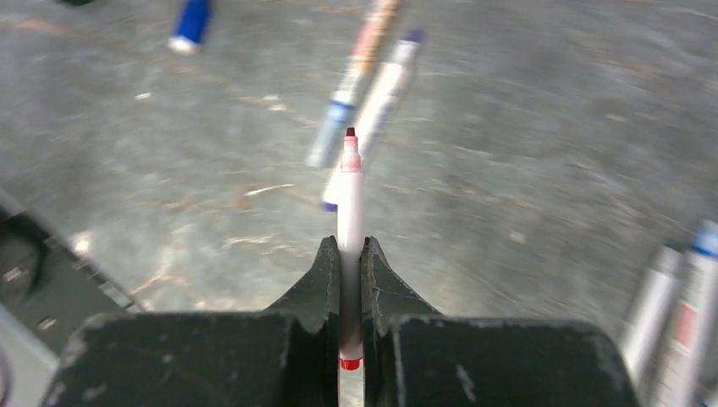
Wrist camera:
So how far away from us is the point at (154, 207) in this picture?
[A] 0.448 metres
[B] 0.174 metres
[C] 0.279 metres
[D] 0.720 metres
[C]
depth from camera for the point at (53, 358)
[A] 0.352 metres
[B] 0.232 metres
[A]
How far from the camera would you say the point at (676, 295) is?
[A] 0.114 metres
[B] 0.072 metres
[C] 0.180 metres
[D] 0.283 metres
[C]
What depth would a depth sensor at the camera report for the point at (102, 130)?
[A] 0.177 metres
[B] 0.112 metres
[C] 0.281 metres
[C]
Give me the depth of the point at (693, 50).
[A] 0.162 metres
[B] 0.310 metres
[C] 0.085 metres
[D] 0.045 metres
[A]
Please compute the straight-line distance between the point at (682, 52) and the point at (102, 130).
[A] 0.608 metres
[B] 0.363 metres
[B]
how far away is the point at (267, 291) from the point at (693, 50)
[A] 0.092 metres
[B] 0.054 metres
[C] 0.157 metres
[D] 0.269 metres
[D]
